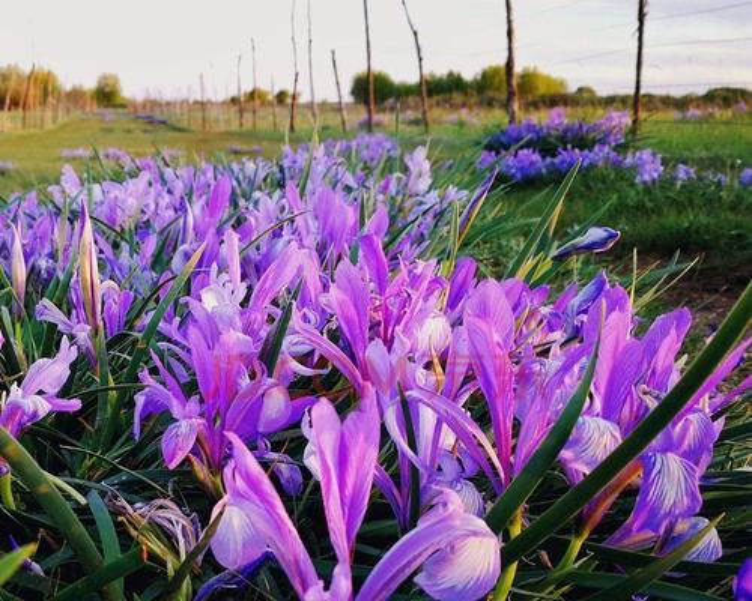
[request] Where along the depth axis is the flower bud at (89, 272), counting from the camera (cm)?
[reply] Close to 52.3 cm.
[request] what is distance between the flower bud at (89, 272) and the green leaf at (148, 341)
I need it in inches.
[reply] The distance is about 1.6 in.
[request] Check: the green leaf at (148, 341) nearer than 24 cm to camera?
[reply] No.
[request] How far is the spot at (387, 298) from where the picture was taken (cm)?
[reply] It's 51.6 cm away.
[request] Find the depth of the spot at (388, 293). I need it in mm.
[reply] Approximately 515 mm.
